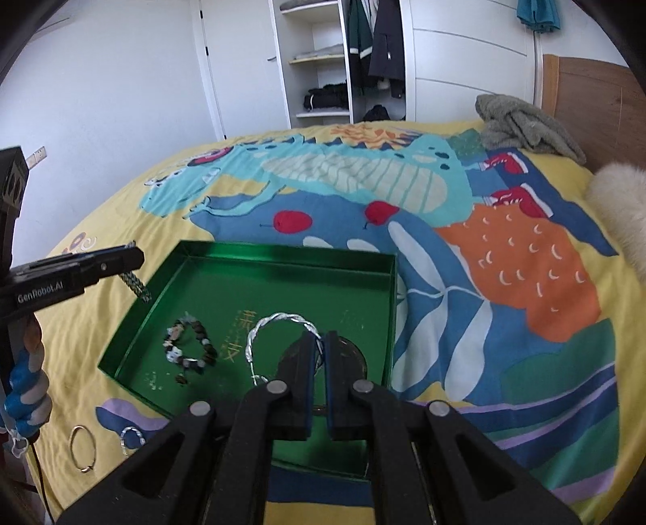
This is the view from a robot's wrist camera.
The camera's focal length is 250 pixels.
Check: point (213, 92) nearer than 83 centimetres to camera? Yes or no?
no
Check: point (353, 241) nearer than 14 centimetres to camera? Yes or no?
no
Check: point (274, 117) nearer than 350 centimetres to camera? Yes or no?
yes
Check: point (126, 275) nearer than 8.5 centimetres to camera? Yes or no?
no
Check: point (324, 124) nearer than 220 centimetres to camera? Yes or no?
yes
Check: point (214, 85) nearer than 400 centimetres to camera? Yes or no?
yes
